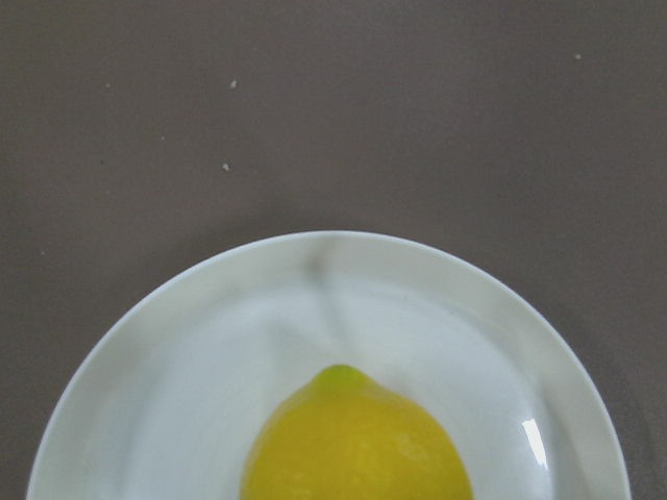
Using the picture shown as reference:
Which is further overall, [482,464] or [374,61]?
[374,61]

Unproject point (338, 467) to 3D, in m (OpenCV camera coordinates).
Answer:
(0.001, 0.053, 0.120)

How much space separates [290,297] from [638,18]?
6.52 inches

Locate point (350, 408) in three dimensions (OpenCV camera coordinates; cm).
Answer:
(0.5, 4.3, 13.4)

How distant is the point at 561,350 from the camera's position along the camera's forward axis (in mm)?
150

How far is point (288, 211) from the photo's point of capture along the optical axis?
0.170 m

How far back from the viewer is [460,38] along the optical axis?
0.177m

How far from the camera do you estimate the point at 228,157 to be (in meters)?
0.171

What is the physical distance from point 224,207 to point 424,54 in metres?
0.091

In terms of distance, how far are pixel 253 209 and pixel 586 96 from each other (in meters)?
0.128

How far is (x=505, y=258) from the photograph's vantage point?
17.1 centimetres

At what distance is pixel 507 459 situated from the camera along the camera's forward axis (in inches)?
6.08

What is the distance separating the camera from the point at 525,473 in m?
0.153

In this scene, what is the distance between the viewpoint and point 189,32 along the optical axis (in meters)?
0.174

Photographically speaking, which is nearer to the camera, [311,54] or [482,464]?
[482,464]

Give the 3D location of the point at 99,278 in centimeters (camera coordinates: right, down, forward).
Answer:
(-8.1, 0.9, 16.7)

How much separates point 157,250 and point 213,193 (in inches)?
1.08

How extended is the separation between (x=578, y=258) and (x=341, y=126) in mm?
97

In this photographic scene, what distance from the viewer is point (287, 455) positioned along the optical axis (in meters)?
0.128

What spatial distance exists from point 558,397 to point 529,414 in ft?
0.034

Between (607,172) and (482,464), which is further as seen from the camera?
(607,172)
